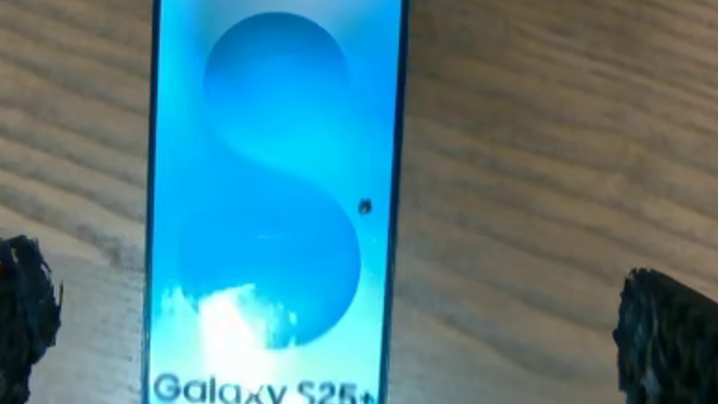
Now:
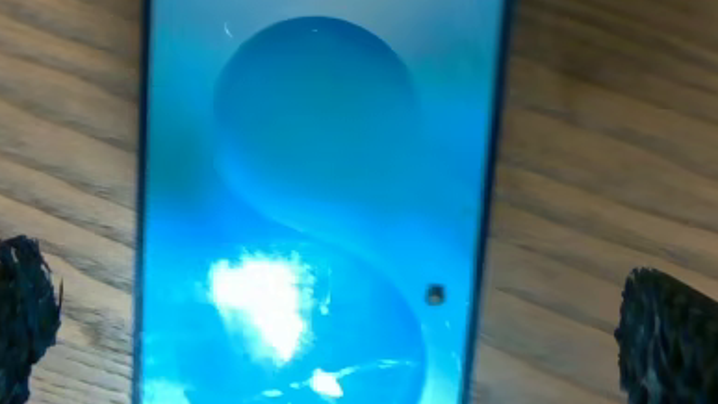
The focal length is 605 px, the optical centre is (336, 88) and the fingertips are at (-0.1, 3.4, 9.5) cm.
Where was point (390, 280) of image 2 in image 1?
[333, 199]
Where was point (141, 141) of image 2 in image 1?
[152, 108]
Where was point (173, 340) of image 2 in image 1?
[176, 255]
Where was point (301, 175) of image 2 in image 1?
[269, 126]
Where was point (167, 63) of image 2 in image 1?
[171, 50]
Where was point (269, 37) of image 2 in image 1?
[245, 28]
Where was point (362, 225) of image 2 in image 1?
[312, 160]
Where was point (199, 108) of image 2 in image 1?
[195, 81]
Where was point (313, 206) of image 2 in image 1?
[278, 148]
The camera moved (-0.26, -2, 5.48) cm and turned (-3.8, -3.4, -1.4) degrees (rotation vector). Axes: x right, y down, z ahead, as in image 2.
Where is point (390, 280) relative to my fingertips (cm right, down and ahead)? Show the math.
Same point in image 1: (333, 199)
Lens distortion: small
Without the rotation = (333, 199) rotated by (3.8, 3.4, 1.4) degrees = (367, 158)
Disparity in y = 158 − 280 = -122 px
Pixels from centre = 158 − 88 = 70 px
Depth = (focal length × move down − pixels from centre × move ahead) ÷ disparity = (605 × (-2) − 70 × 5.48) ÷ (-122) = (-1210 − 383.6) ÷ (-122) = -1593.6 ÷ (-122) = 13.1 cm
Right of the camera = (x − centre x) × depth ÷ focal length = (390 − 336) × 13.1 ÷ 605 = 1.2 cm
Down from the camera = (y − centre y) × depth ÷ focal length = (280 − 88) × 13.1 ÷ 605 = 4.2 cm
From the fingertips = (right, down, depth) − fingertips = (1.2, 4.2, 13.1) − (-0.1, 3.4, 9.5) = (1.3, 0.8, 3.6) cm
Between the fingers? no
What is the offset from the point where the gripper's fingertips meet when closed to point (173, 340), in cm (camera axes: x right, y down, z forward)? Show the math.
Same point in image 1: (176, 255)
Lens distortion: small
Without the rotation = (176, 255) rotated by (3.8, 3.4, 1.4) degrees = (213, 207)
Disparity in y = 207 − 340 = -133 px
Pixels from centre = 207 − 88 = 119 px
Depth = (focal length × move down − pixels from centre × move ahead) ÷ disparity = (605 × (-2) − 119 × 5.48) ÷ (-133) = (-1210 − 652.12) ÷ (-133) = -1862.12 ÷ (-133) = 14.0 cm
Right of the camera = (x − centre x) × depth ÷ focal length = (173 − 336) × 14.0 ÷ 605 = -3.8 cm
Down from the camera = (y − centre y) × depth ÷ focal length = (340 − 88) × 14.0 ÷ 605 = 5.8 cm
From the fingertips = (right, down, depth) − fingertips = (-3.8, 5.8, 14.0) − (-0.1, 3.4, 9.5) = (-3.7, 2.4, 4.5) cm
Between the fingers? no
